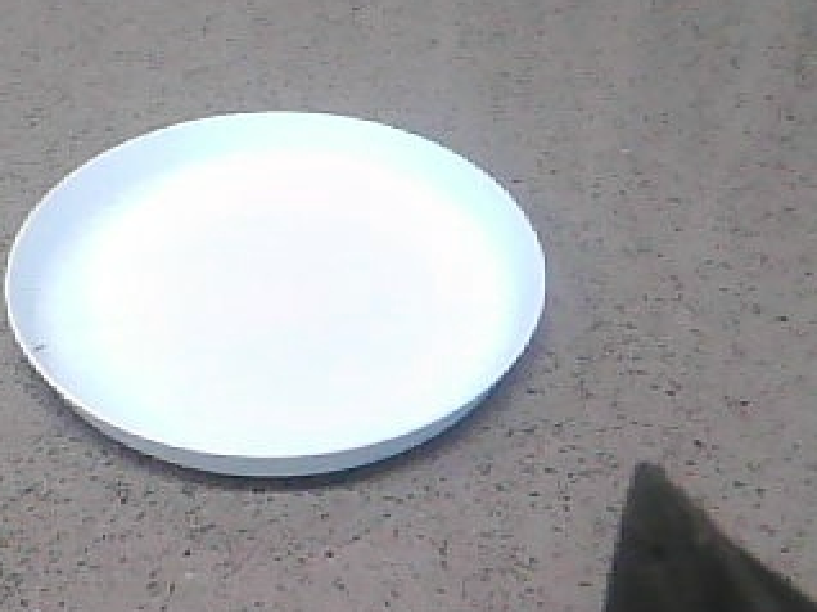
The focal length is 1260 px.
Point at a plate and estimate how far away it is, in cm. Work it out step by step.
Pixel: (268, 291)
Endpoints: (6, 294), (543, 294)
Span in the image = 543 - 6 = 537 px
True span ≈ 17.9 cm
Depth = focal length * true span / span in the image = 1260 * 17.9 / 537 = 42.0 cm
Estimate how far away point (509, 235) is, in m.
0.45
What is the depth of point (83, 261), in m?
0.46
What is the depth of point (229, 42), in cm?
58.7
